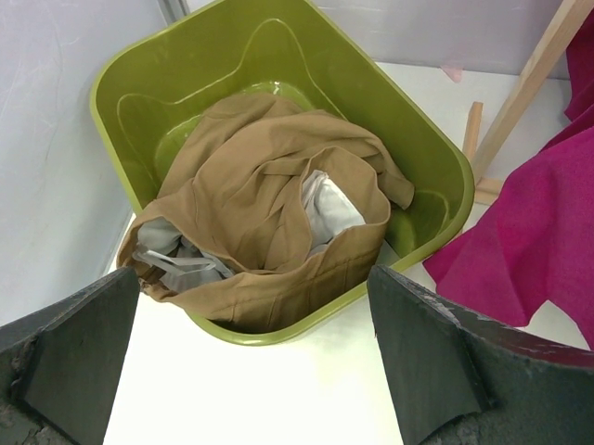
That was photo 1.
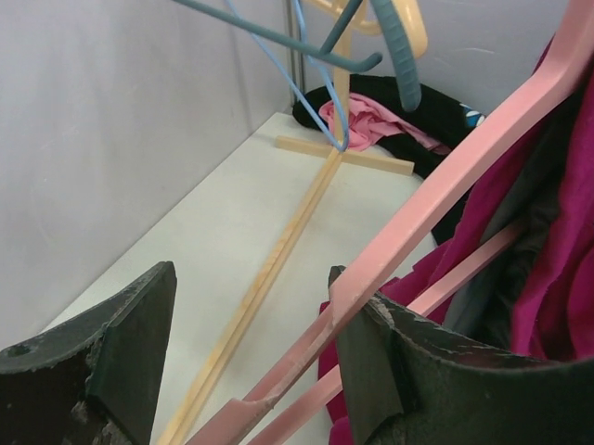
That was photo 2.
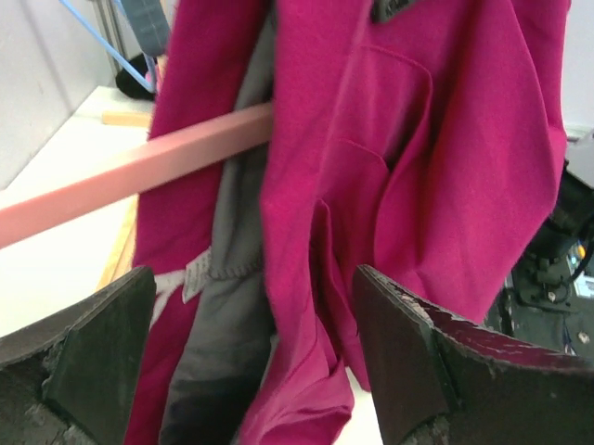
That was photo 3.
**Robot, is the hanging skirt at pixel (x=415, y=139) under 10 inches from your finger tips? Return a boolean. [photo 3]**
True

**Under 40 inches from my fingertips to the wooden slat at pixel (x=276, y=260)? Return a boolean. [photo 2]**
True

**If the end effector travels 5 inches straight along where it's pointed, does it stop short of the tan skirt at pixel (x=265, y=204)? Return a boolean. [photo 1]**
True

